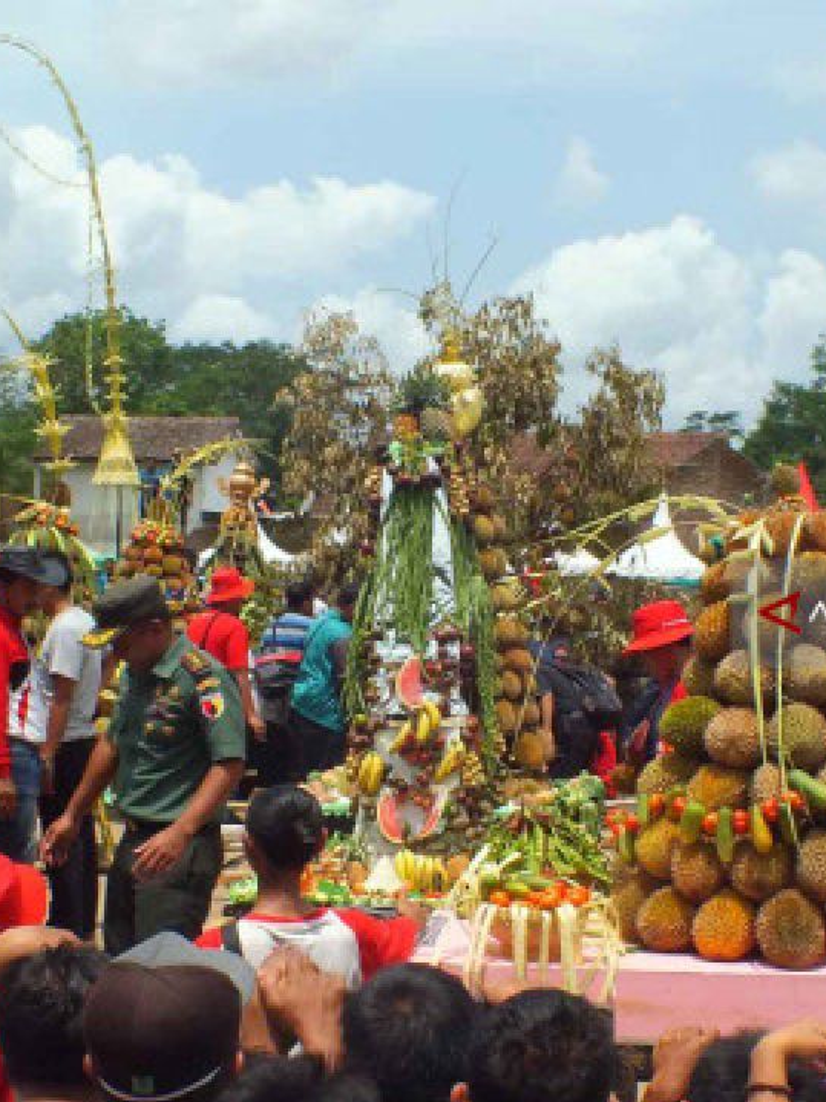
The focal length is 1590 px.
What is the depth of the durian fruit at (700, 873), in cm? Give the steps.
Edge pixels: (696, 843), (696, 903)
Actual size ≈ 15.6 cm
Apparent size = 903 - 843 = 60 px
Depth = focal length · actual size / apparent size = 1590 · 15.6 / 60 = 413.4 cm
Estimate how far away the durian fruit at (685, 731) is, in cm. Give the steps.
Edge pixels: (689, 695), (689, 759)
Actual size ≈ 17.3 cm
Apparent size = 759 - 695 = 64 px
Depth = focal length · actual size / apparent size = 1590 · 17.3 / 64 = 429.8 cm
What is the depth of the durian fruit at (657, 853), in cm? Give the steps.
Edge pixels: (661, 820), (660, 880)
Actual size ≈ 16.0 cm
Apparent size = √((661 - 660)² + (880 - 820)²) = 60 px
Depth = focal length · actual size / apparent size = 1590 · 16.0 / 60 = 424.0 cm
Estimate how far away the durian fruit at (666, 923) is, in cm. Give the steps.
Edge pixels: (663, 887), (663, 952)
Actual size ≈ 17.4 cm
Apparent size = 952 - 887 = 65 px
Depth = focal length · actual size / apparent size = 1590 · 17.4 / 65 = 425.6 cm
